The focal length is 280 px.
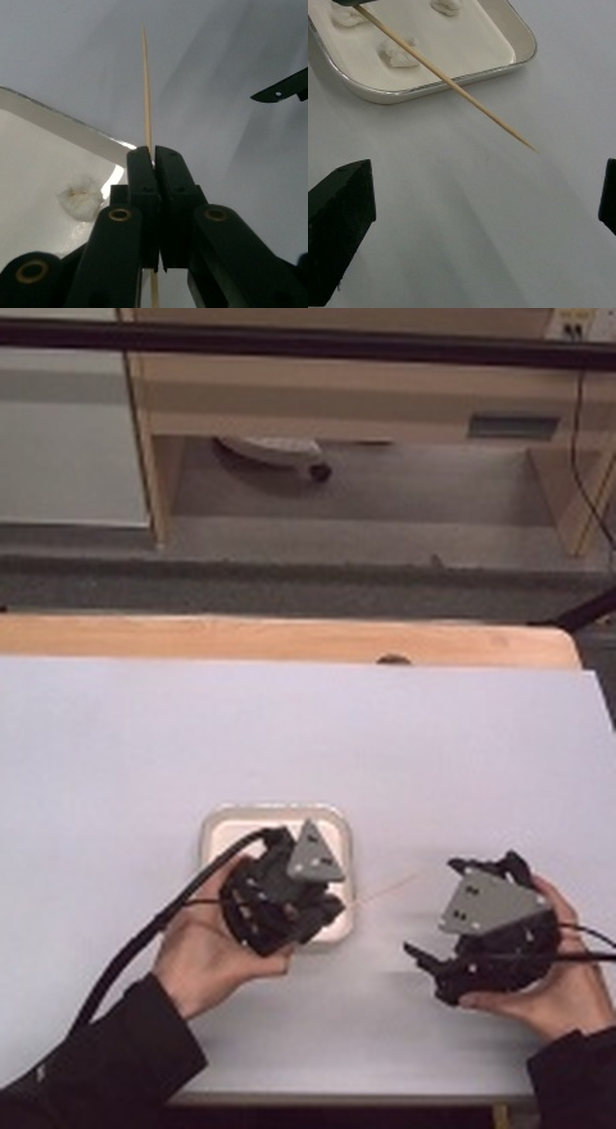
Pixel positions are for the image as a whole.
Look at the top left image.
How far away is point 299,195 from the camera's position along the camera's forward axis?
170 millimetres

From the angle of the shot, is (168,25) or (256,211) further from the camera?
(168,25)

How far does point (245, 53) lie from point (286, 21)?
0.153ft

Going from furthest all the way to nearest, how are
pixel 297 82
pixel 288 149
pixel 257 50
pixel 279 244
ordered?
pixel 257 50, pixel 288 149, pixel 279 244, pixel 297 82

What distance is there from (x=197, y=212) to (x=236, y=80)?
14.9 centimetres

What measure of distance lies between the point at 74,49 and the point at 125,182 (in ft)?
0.362

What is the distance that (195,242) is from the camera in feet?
0.234

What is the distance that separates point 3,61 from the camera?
193 mm

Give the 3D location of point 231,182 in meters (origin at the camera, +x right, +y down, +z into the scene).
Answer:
(0.045, 0.017, 0.170)

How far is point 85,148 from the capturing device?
0.167 m

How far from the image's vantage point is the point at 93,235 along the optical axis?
0.063m

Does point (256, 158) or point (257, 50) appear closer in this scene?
point (256, 158)

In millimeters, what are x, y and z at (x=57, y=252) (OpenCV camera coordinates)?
(-52, 53, 144)

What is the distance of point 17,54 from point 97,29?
0.063 meters

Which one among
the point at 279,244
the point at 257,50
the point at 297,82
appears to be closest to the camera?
the point at 297,82

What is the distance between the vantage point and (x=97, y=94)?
0.615 ft

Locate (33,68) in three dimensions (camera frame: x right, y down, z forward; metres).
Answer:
(-0.087, -0.062, 0.192)

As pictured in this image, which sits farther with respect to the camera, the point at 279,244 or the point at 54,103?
the point at 54,103

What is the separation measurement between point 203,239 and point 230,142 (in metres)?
0.122

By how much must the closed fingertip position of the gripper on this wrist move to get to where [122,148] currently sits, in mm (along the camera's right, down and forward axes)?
(-15, -11, 41)

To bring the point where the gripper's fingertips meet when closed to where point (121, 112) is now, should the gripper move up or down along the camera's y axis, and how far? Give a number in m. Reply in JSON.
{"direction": "up", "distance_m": 0.035}

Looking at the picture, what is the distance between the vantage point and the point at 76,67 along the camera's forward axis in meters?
0.195

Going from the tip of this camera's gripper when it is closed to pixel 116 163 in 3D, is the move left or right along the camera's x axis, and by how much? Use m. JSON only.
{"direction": "left", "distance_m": 0.020}

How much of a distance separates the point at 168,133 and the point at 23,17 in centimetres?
15.1

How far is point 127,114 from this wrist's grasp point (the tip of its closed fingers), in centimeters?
7.8

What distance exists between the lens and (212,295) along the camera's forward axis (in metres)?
0.067

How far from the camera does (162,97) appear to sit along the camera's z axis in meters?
0.189
